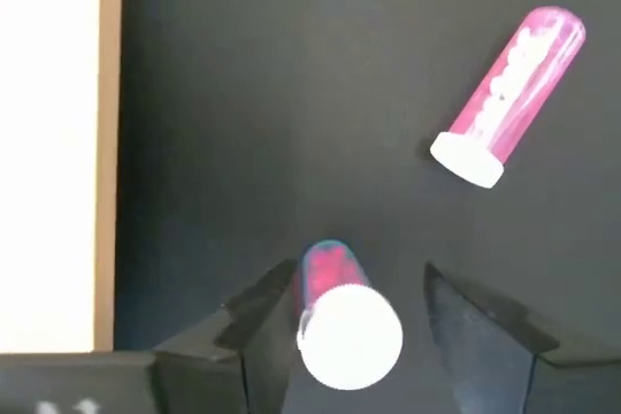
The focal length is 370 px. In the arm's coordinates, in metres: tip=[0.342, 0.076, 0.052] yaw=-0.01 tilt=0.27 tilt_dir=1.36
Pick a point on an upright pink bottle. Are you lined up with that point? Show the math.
Upright pink bottle: pixel (344, 322)
Spot straight below the gripper: (364, 275)
Error right in the picture ≈ -0.008 m
Error up in the picture ≈ -0.007 m
Picture right, in the arm's axes = (cos(yaw), sin(yaw)) = (cos(-0.01), sin(-0.01)) = (1.000, -0.010)
Picture up, in the arm's axes = (-sin(yaw), cos(yaw)) = (0.010, 1.000)
Move = error right × picture right + error up × picture up = -0.008 × (1.000, -0.010) + (-0.007) × (0.010, 1.000) = (-0.008, -0.007) m
Target = tip + move = (0.342, 0.076) + (-0.008, -0.007) = (0.334, 0.069) m
Distance to move = √((-0.008)² + (-0.007)²) = 0.011 m
Lined up (within 0.02 m)? 0.011 < 0.02, so yes
